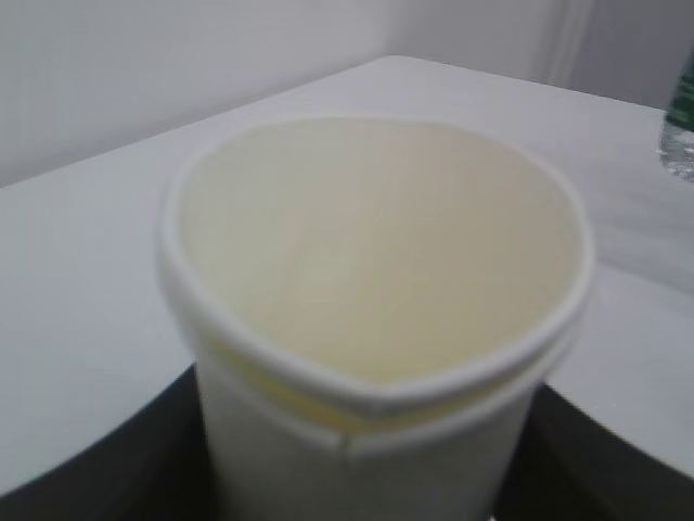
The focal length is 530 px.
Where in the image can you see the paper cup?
(374, 315)

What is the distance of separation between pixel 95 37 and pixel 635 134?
1.562ft

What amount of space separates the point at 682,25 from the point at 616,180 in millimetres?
1079

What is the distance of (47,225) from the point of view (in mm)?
317

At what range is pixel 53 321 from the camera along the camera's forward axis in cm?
24.9

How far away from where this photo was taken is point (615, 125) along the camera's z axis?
0.536m

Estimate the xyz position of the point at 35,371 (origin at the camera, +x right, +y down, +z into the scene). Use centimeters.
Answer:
(-12.9, 5.3, 22.3)

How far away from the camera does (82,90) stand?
382mm

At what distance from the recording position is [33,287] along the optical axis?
0.269 meters

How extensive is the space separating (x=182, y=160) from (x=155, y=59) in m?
0.086

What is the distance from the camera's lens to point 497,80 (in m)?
0.653

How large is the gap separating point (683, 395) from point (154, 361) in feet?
0.757

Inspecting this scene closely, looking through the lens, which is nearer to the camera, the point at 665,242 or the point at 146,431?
the point at 146,431

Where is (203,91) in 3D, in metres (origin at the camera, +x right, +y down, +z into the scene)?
(-0.127, -0.134, 0.475)

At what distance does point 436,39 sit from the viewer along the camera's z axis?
0.818 metres

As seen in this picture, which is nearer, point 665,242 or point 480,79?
point 665,242

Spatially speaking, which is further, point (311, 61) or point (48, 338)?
point (311, 61)

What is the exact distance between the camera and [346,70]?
65.6 cm
